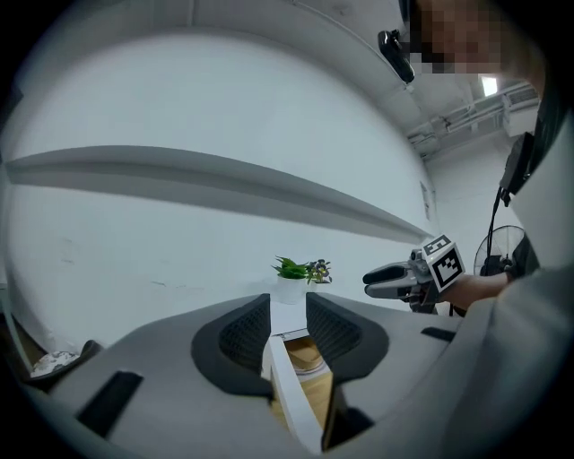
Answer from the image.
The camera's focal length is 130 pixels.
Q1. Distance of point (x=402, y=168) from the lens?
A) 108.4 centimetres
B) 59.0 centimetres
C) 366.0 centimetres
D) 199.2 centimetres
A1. A

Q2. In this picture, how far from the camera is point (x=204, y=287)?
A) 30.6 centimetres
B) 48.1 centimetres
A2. B

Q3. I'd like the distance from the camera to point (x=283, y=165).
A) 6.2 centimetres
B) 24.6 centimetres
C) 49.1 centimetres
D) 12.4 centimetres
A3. C

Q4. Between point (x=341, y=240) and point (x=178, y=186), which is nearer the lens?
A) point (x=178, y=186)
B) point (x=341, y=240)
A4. A

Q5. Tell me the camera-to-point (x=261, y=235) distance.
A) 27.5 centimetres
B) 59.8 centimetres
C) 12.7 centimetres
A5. B

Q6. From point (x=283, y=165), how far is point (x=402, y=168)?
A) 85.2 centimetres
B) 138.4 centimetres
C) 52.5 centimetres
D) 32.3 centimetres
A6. B

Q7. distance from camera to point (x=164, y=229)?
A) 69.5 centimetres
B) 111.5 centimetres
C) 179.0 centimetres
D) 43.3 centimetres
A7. D

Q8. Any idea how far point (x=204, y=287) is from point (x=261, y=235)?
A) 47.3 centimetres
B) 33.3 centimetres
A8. B

